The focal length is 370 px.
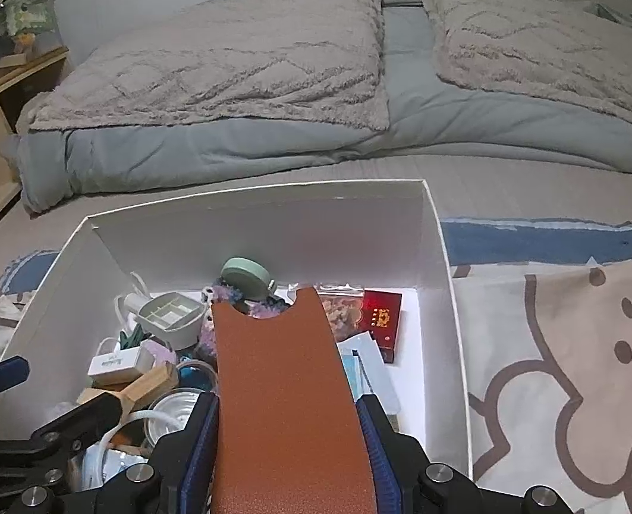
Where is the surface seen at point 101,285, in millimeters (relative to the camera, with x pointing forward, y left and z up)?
(319, 211, -22)

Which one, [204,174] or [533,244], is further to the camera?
[204,174]

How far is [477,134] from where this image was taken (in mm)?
549

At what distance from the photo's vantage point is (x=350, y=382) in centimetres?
21.3

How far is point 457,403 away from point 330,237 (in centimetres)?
18.1

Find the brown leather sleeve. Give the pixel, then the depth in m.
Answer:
(286, 425), 0.096 m

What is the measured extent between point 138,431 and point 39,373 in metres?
0.110

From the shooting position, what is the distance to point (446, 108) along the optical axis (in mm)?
544

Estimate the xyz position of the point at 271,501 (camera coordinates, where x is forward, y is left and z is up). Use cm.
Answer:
(7.4, 1.0, -5.8)

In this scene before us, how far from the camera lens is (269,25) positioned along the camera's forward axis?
61.7cm

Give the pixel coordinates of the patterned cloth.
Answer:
(613, 377)

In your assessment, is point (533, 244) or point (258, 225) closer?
point (258, 225)

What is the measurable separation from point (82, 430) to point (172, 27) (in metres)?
0.810

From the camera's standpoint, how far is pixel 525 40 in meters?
0.502

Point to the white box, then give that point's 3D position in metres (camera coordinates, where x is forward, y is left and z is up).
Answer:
(450, 317), at (0.178, -0.069, -0.030)

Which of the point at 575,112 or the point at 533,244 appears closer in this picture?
the point at 533,244

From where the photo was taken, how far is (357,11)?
0.616m

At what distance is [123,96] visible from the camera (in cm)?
56.1

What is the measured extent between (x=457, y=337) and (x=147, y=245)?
284 millimetres

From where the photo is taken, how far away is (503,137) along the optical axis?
1.770 feet
